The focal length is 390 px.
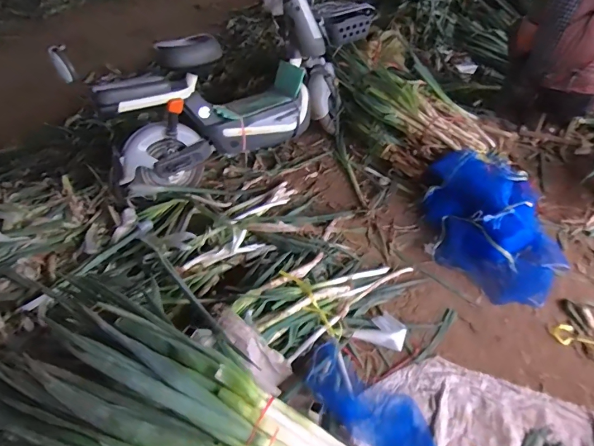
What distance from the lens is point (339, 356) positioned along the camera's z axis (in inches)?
52.21

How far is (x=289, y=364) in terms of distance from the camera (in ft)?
4.35

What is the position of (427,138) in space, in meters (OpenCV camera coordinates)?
(0.640, -0.410, 1.929)

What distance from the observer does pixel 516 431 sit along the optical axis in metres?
1.17

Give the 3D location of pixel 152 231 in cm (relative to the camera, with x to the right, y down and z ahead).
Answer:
(-65.0, 3.6, 177.1)

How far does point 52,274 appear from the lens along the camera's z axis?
1.49 m

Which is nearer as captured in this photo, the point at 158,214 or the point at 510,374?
the point at 510,374

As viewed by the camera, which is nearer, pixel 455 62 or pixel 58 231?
pixel 58 231

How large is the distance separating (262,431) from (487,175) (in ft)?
4.48

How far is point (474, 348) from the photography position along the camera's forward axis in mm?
1353

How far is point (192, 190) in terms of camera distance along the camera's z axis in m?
1.96

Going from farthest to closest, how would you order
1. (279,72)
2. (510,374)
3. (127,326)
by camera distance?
(279,72) → (510,374) → (127,326)

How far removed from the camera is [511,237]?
1.54 m

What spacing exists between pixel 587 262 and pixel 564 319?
0.30 meters

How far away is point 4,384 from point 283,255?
99.2 centimetres

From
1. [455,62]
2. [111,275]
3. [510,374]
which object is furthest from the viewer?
[455,62]

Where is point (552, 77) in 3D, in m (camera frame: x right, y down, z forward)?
(1.196, -0.681, 1.849)

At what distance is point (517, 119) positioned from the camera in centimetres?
214.7

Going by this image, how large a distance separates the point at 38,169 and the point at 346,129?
5.693 ft

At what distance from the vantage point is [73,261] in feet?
5.27

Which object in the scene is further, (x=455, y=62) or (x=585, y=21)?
(x=455, y=62)

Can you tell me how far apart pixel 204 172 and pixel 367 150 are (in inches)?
33.30

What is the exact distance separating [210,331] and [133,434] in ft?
1.69
